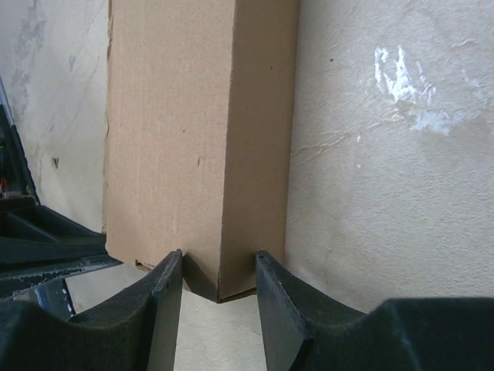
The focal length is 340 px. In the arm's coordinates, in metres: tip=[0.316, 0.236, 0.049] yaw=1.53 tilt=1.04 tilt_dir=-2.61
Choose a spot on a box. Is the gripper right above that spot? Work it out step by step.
Box: at (201, 54)
Going straight down, the gripper lands at: (220, 249)
Error right in the image ≈ 0.001 m
Error up in the image ≈ 0.083 m
Image right, in the arm's axes = (cos(yaw), sin(yaw)) = (cos(1.53), sin(1.53)) = (0.041, 0.999)
Image up, in the arm's axes = (-sin(yaw), cos(yaw)) = (-0.999, 0.041)
Move = error right × image right + error up × image up = 0.001 × (0.041, 0.999) + 0.083 × (-0.999, 0.041) = (-0.083, 0.004) m
New position = tip + move = (0.316, 0.236) + (-0.083, 0.004) = (0.233, 0.240) m
Distance to move = √((-0.083)² + 0.004²) = 0.083 m
Lined up (within 0.02 m)? 0.083 ≥ 0.02, so no
